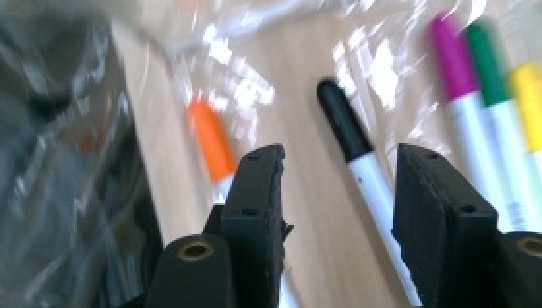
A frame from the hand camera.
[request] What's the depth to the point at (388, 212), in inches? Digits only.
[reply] 8.6
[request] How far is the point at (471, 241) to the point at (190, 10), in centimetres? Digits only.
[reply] 21.7
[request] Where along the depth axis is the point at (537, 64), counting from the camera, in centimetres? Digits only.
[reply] 21.5
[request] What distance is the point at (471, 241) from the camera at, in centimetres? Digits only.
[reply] 7.0
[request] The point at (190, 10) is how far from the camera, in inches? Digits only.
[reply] 9.7
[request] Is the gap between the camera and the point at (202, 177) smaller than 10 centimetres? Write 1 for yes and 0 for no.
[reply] 0
